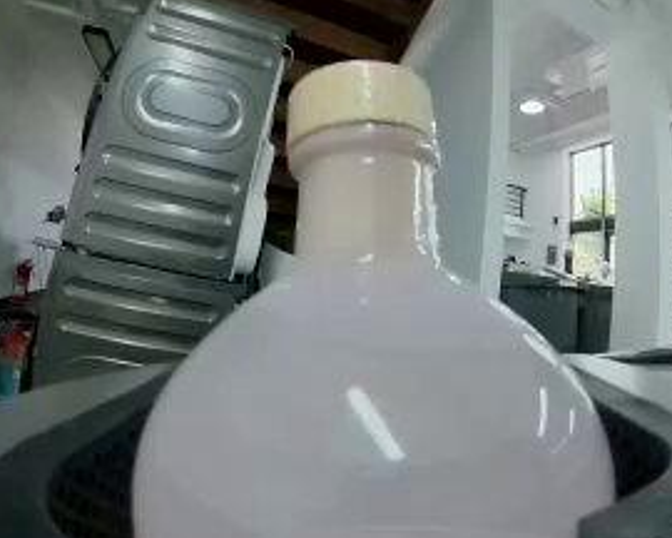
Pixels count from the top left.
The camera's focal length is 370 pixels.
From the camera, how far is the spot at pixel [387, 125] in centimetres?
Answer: Around 7.3 cm.
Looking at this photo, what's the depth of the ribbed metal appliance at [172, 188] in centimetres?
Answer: Around 97.0 cm.
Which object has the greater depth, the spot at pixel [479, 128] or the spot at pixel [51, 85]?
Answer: The spot at pixel [51, 85].
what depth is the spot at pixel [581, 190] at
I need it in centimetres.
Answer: Around 485.8 cm.
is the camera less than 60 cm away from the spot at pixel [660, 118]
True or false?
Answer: False.
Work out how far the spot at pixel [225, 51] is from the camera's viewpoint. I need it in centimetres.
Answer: Around 97.5 cm.
